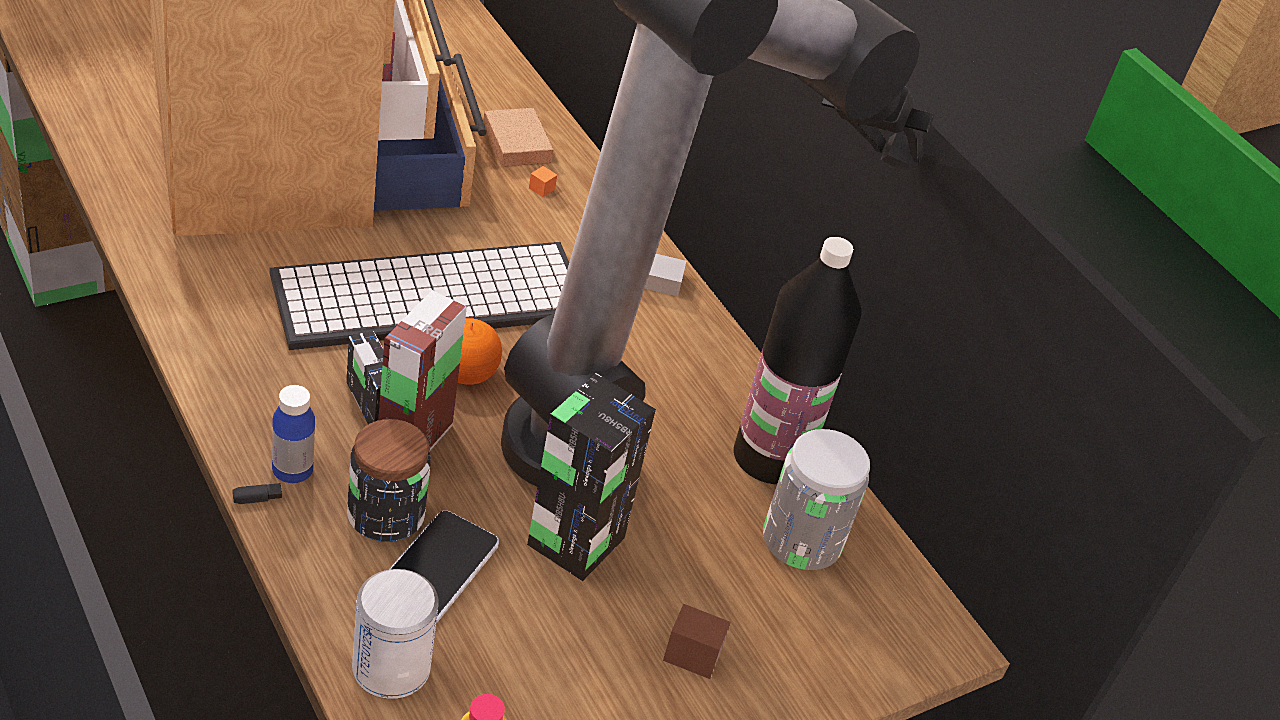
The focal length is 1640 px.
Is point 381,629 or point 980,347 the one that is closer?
point 381,629

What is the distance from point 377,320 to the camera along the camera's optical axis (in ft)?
6.198

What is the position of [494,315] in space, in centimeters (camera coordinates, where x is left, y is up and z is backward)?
(17.1, 5.2, -192.8)

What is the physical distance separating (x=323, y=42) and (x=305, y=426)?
0.448m

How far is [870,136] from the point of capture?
1.869 meters

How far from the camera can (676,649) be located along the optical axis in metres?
1.611

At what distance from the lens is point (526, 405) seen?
180.2cm

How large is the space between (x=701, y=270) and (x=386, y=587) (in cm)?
104.0

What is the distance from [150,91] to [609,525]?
93.6 centimetres

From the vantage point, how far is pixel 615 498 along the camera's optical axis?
1.634 meters

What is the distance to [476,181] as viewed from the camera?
83.65 inches

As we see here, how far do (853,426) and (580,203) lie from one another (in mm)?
466

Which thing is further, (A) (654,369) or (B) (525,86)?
(B) (525,86)

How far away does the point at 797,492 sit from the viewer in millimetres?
1672

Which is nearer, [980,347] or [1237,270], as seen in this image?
[980,347]

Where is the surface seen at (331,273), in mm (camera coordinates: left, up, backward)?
(362, 102, -1930)

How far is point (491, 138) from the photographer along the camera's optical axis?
2183mm
